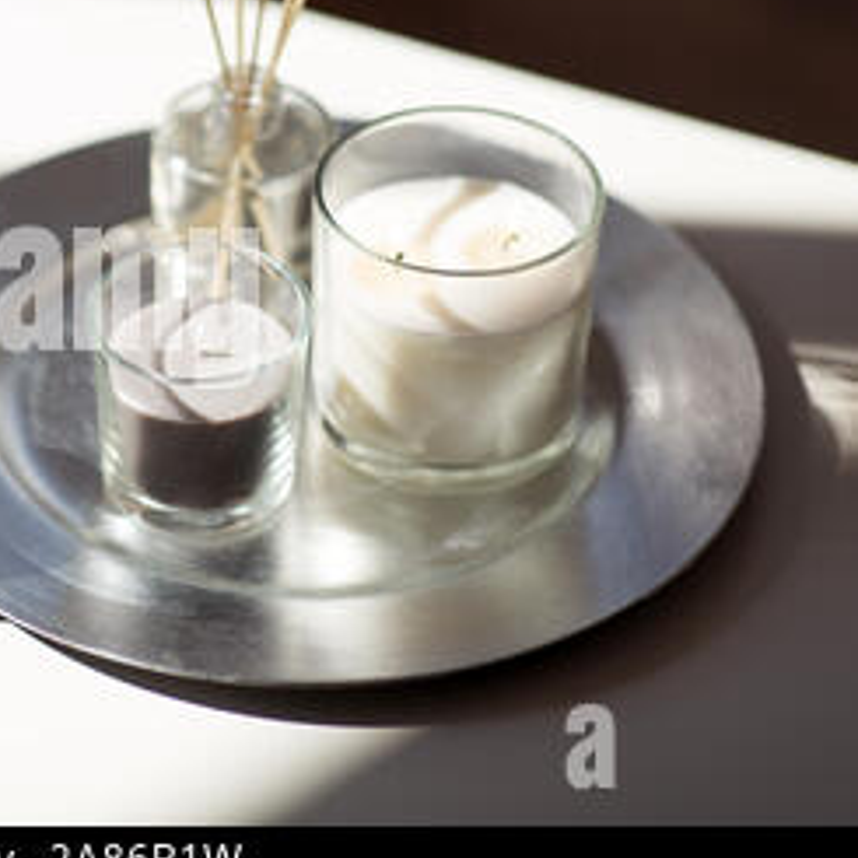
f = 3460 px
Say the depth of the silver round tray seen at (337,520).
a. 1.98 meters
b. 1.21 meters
b
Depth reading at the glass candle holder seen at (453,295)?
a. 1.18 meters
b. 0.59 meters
a
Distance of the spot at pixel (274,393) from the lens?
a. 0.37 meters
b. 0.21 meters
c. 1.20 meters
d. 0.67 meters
c
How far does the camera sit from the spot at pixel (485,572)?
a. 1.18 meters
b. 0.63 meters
a
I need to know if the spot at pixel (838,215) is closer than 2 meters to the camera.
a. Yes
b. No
a
